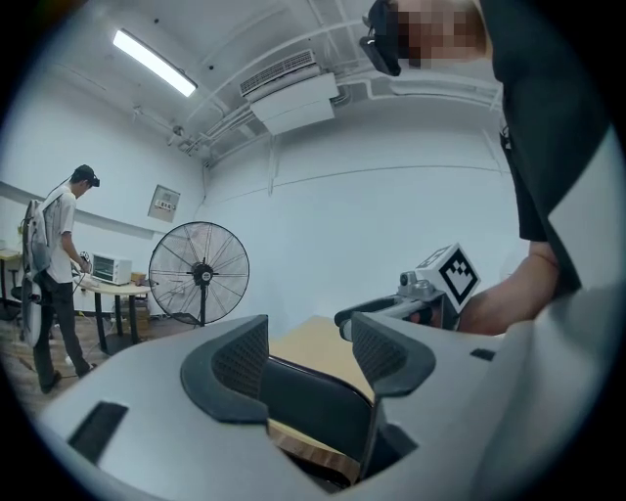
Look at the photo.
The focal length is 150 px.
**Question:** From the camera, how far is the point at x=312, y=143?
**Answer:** 1.70 m

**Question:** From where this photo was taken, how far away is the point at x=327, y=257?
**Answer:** 1.36 m

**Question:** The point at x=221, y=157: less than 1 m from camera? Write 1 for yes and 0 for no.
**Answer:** 0

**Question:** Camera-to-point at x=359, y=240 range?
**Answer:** 1.27 m

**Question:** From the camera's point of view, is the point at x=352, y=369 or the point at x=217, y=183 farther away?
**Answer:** The point at x=217, y=183

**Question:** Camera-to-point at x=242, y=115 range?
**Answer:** 1.58 m

